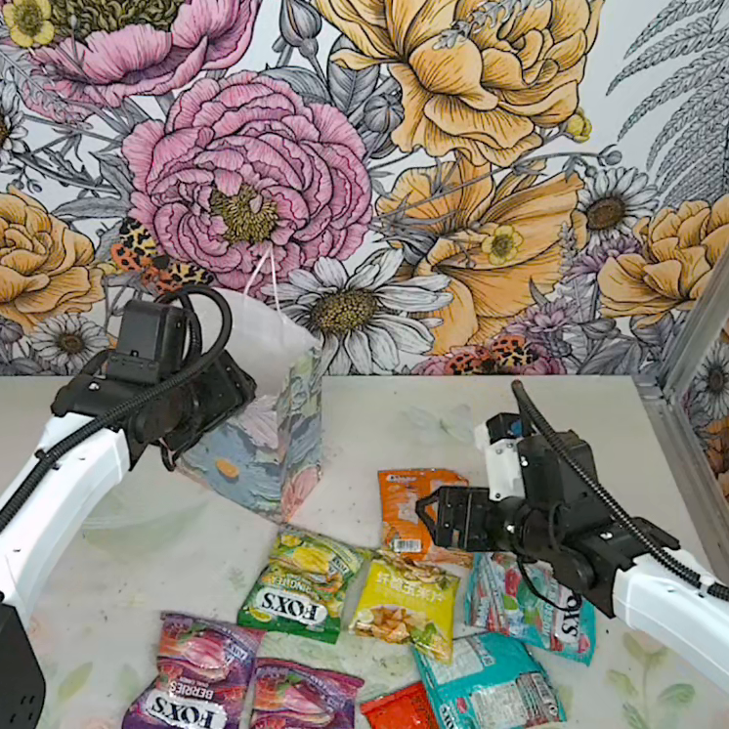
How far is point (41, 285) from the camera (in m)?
1.134
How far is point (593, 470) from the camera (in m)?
0.667
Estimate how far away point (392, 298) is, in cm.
115.4
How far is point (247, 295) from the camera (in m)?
0.967
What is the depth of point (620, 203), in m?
1.036
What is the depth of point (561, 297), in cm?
116.0
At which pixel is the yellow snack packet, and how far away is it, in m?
(405, 601), 0.943 m
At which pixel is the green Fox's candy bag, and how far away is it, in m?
(302, 591), 0.954 m
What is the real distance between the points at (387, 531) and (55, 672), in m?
0.469
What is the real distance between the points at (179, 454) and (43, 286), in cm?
48.5
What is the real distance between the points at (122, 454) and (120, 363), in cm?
10.6
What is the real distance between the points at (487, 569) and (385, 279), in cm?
45.6
